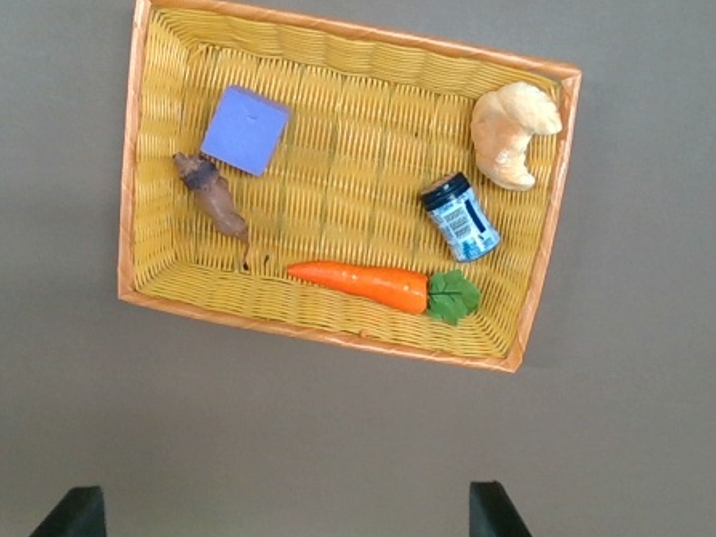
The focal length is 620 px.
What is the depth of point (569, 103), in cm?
53.7
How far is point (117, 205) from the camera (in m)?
0.631
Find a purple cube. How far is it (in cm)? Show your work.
Position in the image: (247, 127)
Edges: (230, 164), (259, 97)
Apparent size = √((259 − 230)² + (164 − 97)²) = 73 px
Real size ≈ 6.5 cm
Depth = focal length × real size / apparent size = 620 × 6.5 / 73 = 55.2 cm
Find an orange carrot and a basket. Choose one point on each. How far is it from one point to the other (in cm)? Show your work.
Orange carrot: pixel (402, 289), depth ≈ 60.7 cm
Basket: pixel (382, 100), depth ≈ 59.4 cm
Gap across the image ≈ 18.3 cm
Depth gap = 60.7 − 59.4 = 1.3 cm
Distance = √(gap across the image² + depth gap²) = √(18.3² + 1.3²) = 18.3 cm
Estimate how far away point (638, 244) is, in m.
0.619
